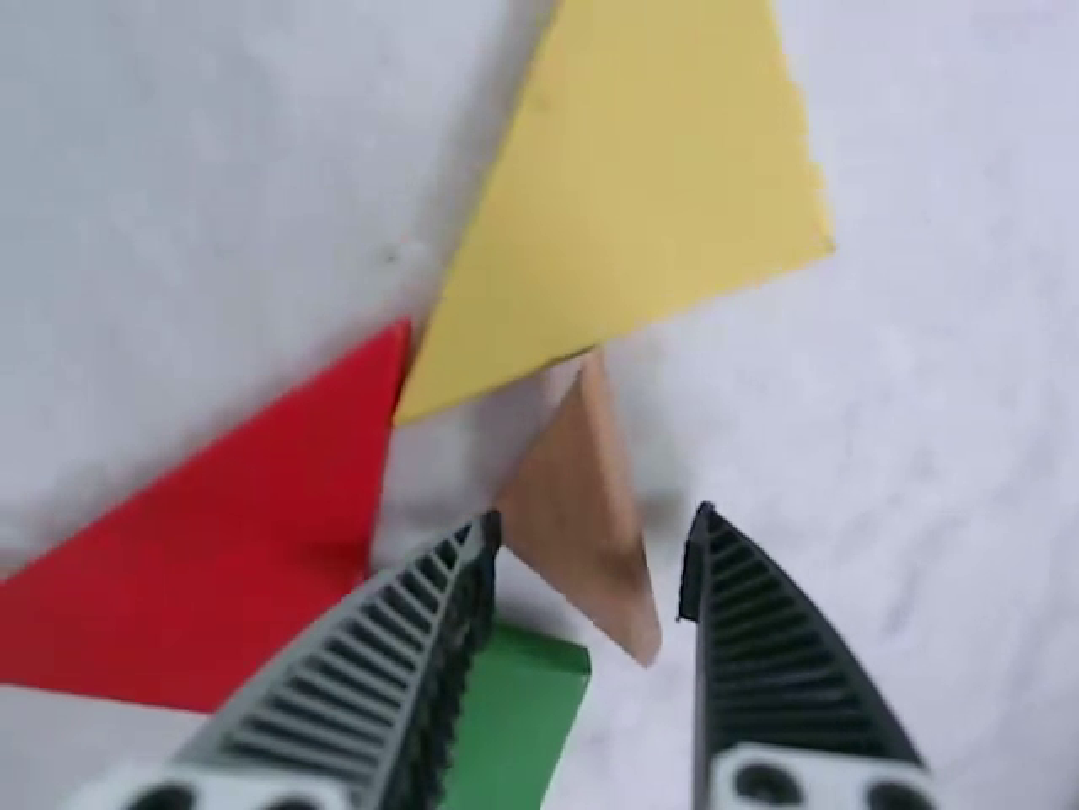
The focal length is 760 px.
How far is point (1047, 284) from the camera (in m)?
0.115
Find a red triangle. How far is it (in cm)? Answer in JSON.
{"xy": [203, 556], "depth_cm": 10.8}
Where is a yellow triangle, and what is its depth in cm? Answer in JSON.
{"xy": [658, 184], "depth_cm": 9.9}
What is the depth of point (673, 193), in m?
0.100
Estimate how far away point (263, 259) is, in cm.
10.7
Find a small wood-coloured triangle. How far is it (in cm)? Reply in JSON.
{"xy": [584, 491], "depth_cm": 11.0}
